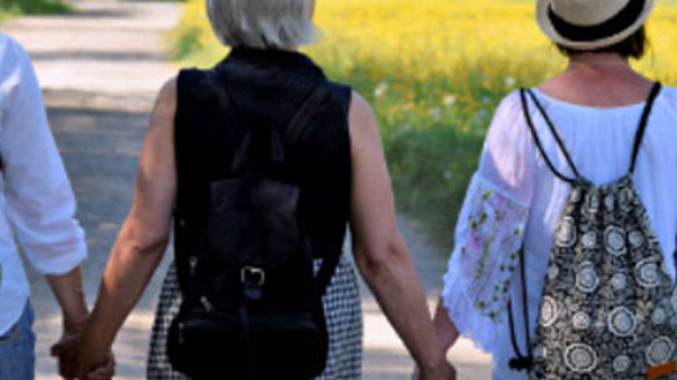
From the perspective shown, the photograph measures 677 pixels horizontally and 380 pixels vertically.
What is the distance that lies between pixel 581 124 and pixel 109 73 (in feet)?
132

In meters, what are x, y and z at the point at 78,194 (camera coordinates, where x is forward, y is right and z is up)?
(24.08, -1.79, -0.03)

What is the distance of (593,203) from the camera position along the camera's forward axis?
21.4 ft

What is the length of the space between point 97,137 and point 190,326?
80.1ft

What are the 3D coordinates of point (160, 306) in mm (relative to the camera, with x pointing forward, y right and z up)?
(6758, -343, -225)

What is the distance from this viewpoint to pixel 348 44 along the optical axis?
39924 mm

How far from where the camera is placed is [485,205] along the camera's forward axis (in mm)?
6777

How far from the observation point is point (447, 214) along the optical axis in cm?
2212

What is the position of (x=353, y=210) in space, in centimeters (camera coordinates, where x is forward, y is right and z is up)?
(672, 3, -4)

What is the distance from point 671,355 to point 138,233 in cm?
105

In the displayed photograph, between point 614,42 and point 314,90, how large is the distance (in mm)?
666

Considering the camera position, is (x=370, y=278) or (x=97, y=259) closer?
(x=370, y=278)

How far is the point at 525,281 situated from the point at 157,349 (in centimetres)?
72

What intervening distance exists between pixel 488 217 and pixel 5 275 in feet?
3.24

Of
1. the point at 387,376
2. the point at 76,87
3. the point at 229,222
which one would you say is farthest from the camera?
the point at 76,87

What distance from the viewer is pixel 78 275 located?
7053 mm

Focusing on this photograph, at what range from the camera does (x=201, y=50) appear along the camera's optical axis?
5100 cm

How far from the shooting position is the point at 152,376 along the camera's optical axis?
6.79 meters

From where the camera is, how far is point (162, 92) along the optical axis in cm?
652

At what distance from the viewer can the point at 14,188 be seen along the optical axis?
261 inches

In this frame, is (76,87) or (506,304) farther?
(76,87)

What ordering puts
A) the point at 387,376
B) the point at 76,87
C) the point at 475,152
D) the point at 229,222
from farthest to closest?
the point at 76,87 → the point at 475,152 → the point at 387,376 → the point at 229,222

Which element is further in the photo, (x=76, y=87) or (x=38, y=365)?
(x=76, y=87)
